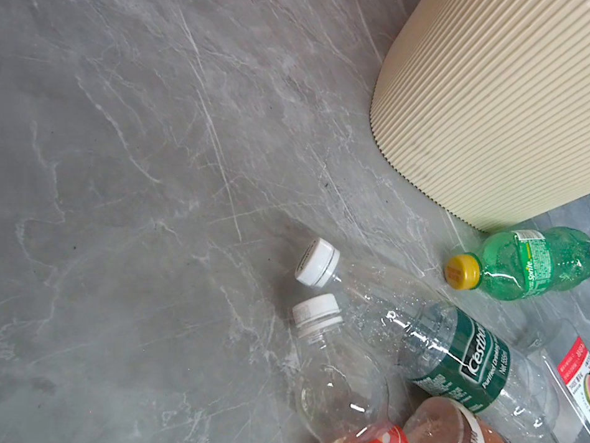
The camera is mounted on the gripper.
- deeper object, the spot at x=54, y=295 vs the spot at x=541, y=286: the spot at x=541, y=286
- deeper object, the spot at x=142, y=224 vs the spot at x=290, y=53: the spot at x=290, y=53
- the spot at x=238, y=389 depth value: 27cm
